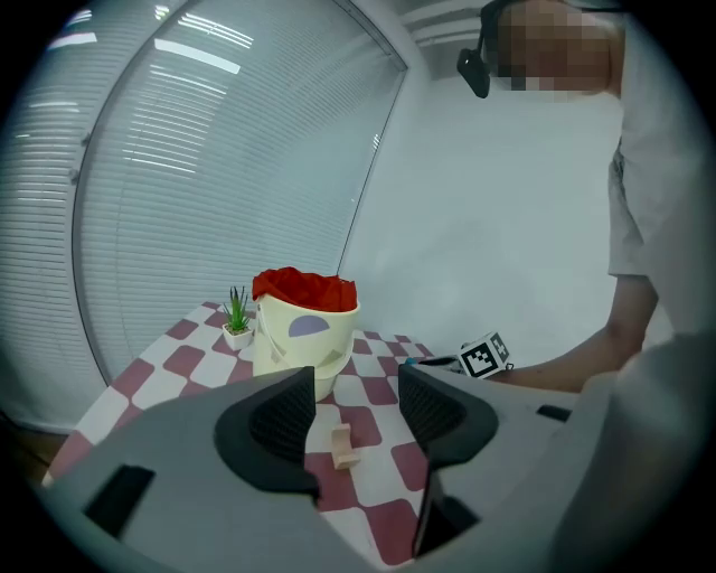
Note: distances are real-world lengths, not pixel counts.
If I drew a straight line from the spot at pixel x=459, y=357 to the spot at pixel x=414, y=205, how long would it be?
About 0.867 metres, straight-line.
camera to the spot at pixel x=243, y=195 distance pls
Close to 0.468 metres.
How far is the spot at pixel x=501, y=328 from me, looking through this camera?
0.598 metres, roughly.
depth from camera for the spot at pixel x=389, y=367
The camera is 0.450 metres from the spot at pixel x=389, y=367.
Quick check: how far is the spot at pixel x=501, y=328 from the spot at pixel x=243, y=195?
Around 1.139 metres.
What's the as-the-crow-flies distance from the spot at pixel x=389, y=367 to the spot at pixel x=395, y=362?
roughly 0.043 metres
